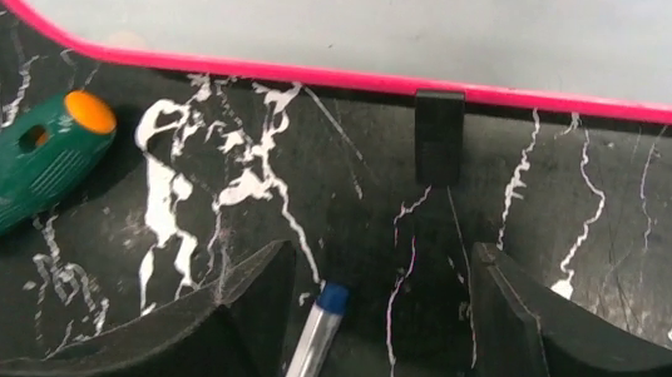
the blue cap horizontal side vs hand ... Left.
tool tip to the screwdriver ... 0.111 m.
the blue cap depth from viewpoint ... 0.180 m.
